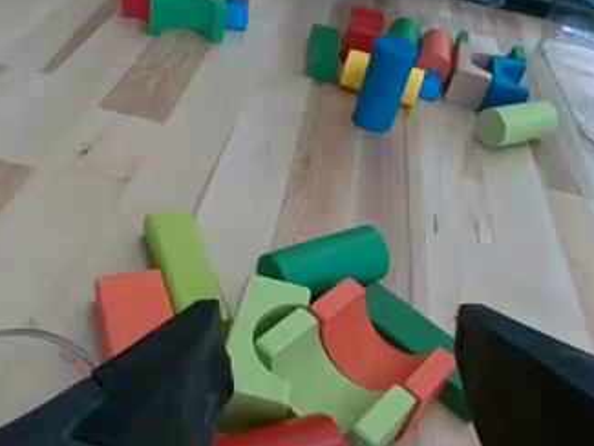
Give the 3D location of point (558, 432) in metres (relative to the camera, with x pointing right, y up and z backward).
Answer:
(0.032, -0.026, -0.073)

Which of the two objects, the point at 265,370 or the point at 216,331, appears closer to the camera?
the point at 216,331

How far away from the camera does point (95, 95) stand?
0.399m

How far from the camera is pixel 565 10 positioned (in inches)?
27.43

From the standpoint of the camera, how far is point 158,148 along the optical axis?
1.204 feet

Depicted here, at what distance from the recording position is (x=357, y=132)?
42.8 centimetres

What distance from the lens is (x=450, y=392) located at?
0.257m

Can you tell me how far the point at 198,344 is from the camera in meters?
0.087

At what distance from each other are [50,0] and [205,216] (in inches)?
11.57

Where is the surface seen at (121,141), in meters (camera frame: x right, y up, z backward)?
(-0.109, 0.051, -0.366)

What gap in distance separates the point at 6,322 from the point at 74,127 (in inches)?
6.13

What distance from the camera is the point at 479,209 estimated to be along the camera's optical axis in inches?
15.18

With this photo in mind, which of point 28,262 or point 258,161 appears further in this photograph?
point 258,161

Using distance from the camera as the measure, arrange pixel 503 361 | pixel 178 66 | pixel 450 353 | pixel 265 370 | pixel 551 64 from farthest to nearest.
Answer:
pixel 551 64 → pixel 178 66 → pixel 450 353 → pixel 265 370 → pixel 503 361

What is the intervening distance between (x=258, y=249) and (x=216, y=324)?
218 millimetres

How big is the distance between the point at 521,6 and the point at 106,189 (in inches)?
23.08

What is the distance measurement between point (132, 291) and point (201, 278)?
0.033 m

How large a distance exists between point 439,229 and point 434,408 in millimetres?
129

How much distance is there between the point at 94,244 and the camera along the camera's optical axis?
0.974 feet

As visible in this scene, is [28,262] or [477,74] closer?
[28,262]

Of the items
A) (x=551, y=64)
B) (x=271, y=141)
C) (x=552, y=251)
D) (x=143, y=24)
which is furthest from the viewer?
(x=551, y=64)

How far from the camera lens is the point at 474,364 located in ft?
0.316

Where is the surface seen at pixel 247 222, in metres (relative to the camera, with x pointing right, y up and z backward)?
(-0.028, 0.001, -0.332)
